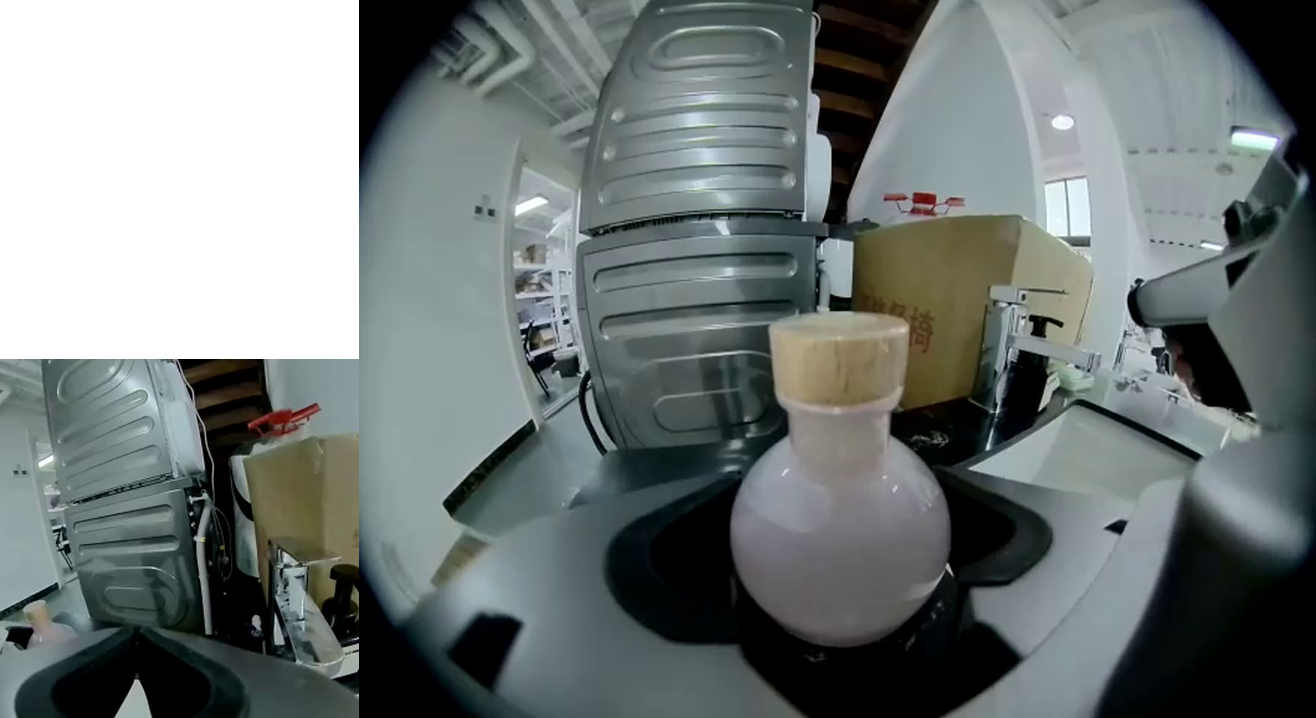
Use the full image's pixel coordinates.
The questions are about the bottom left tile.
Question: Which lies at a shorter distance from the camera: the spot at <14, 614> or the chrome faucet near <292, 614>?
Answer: chrome faucet near <292, 614>

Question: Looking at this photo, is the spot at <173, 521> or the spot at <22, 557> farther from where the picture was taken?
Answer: spot at <22, 557>

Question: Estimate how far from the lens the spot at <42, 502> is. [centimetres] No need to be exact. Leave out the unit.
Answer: 185

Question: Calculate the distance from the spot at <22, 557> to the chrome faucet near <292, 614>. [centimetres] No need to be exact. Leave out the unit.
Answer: 226

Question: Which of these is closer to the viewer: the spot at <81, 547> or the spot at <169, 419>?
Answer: spot at <169, 419>

